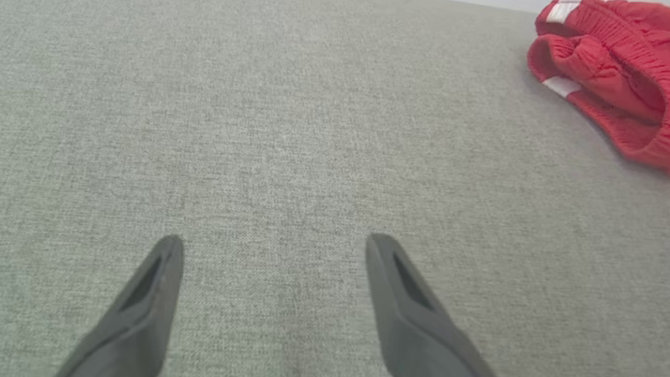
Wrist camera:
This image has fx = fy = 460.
depth reading for pixel <117, 103> - 21.0 cm
estimated depth of pixel <568, 166> - 25.4 cm
pixel <408, 11> camera distance - 38.3 cm
